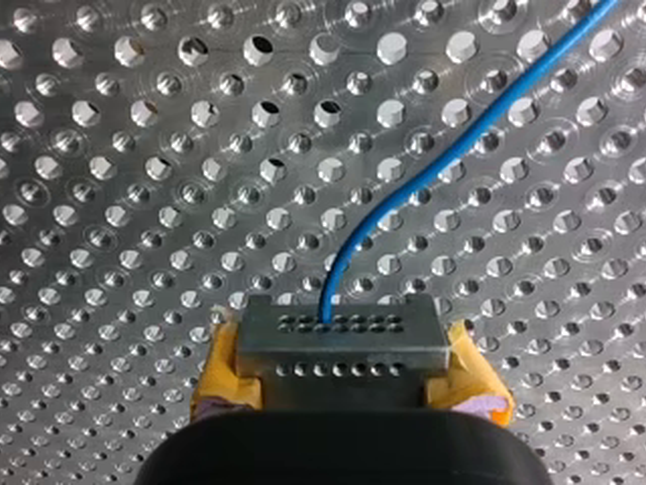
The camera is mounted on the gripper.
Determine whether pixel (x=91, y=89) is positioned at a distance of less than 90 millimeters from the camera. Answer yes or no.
no
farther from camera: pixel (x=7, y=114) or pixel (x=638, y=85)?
pixel (x=7, y=114)
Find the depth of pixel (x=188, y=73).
192 millimeters
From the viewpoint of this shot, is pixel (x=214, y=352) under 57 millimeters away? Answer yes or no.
no
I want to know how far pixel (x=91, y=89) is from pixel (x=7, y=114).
33 millimeters
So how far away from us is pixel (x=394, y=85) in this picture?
187 millimeters
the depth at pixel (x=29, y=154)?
216 millimeters
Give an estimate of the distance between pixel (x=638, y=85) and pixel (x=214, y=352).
144 millimeters
